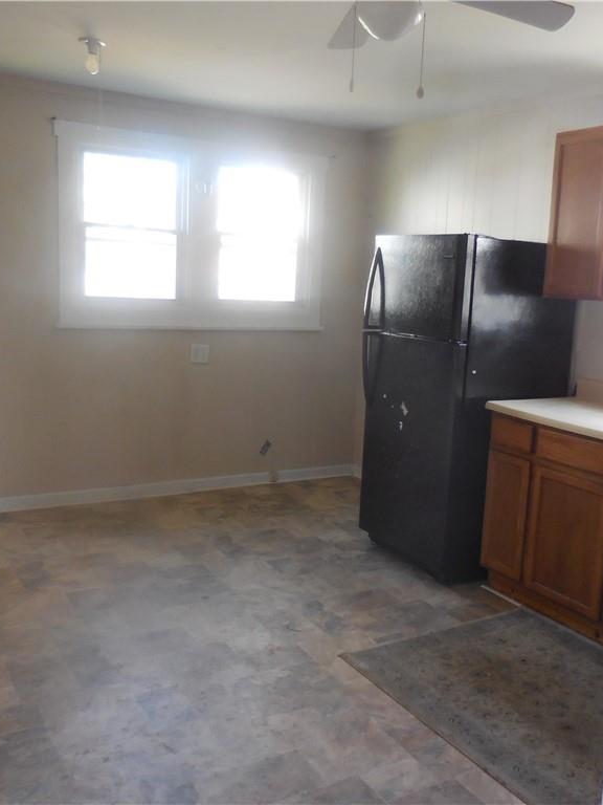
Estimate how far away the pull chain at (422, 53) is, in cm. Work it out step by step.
Endpoints: (422, 12), (421, 100)
Actual span ≈ 25.1 cm
Span in the image = √((422 − 421)² + (100 − 12)²) = 88 px
Focal length ≈ 770 px
Distance = focal length × actual span ÷ span in the image = 770 × 25.1 ÷ 88 = 219.6 cm
